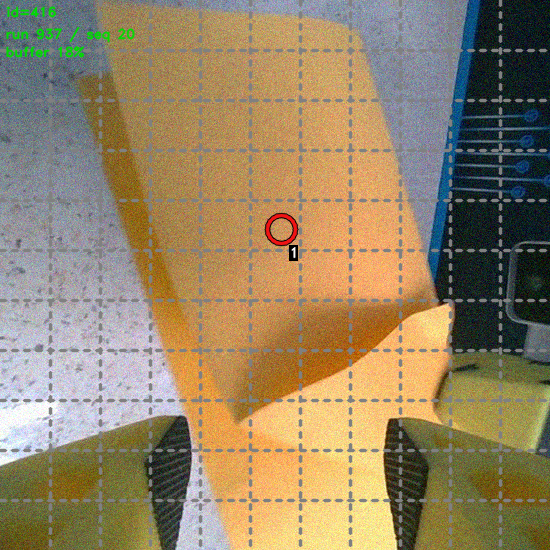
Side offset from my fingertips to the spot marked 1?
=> Left 0.002m
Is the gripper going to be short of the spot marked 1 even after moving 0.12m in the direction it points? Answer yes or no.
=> No
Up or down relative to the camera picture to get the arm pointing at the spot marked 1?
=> Up
